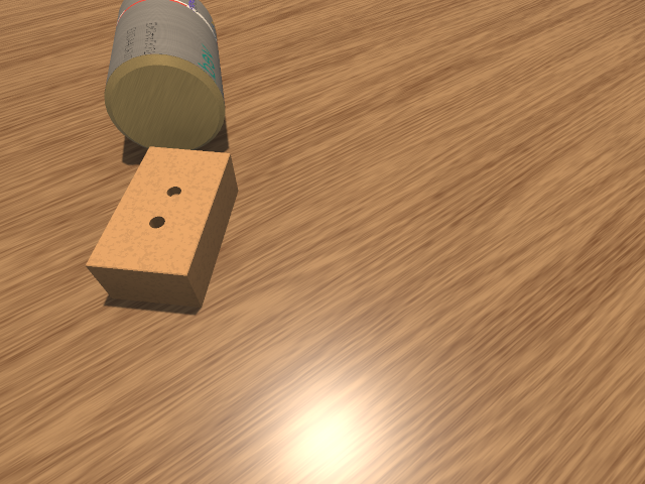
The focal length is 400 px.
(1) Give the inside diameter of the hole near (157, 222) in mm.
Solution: About 8 millimeters
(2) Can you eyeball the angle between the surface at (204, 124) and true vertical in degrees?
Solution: About 0 deg
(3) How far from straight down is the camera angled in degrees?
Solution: About 37 deg
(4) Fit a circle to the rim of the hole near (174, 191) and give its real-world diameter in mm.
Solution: About 8 millimeters
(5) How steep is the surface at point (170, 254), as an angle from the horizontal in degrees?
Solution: About 0 deg
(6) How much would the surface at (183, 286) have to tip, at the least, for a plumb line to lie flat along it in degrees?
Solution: About 0 deg
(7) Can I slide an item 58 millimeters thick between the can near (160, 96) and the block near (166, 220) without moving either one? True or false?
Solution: False
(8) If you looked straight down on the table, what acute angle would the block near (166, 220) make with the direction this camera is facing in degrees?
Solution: About 4 deg
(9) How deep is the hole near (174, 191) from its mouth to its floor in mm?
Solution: About 6 millimeters
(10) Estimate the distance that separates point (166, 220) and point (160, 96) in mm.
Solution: About 91 millimeters
